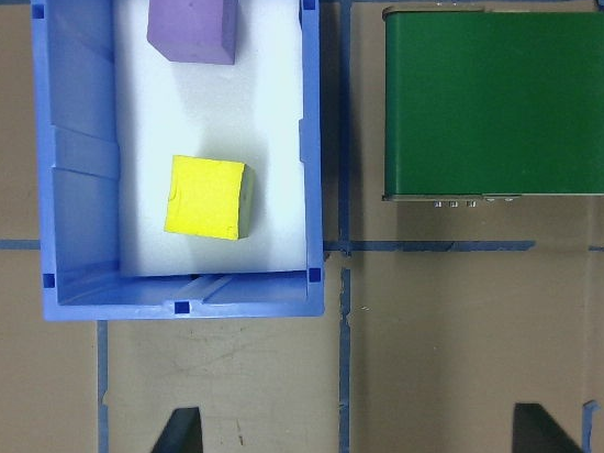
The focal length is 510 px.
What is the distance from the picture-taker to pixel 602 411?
48.1 centimetres

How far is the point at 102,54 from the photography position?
1.463 feet

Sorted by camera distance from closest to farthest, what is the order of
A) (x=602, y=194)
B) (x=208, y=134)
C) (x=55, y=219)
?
(x=55, y=219) → (x=602, y=194) → (x=208, y=134)

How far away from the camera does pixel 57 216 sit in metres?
0.369

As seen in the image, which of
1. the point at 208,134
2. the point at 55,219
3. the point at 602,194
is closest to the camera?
the point at 55,219

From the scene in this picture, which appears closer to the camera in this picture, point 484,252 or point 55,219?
point 55,219

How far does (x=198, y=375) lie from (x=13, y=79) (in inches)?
13.35

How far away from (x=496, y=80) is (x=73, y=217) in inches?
13.78

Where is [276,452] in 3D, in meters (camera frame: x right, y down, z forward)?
(-0.025, 0.223, 0.499)

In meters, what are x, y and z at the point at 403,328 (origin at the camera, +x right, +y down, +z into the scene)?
(0.098, 0.099, 0.489)

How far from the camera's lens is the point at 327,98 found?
48.6 cm

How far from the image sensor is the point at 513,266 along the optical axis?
482 millimetres

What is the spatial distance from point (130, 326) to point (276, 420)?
171mm

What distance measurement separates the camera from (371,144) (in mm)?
485

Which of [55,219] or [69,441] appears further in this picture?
[69,441]

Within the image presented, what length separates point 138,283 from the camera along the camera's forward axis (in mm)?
459

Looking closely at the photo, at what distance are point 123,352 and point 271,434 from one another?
16.7 centimetres

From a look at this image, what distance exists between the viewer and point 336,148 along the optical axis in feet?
1.599

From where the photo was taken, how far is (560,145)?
1.340ft

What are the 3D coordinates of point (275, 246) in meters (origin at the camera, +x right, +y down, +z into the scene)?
(-0.024, 0.019, 0.464)

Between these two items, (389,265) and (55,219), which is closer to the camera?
(55,219)

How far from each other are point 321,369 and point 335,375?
0.049 ft

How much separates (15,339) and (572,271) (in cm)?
54.8
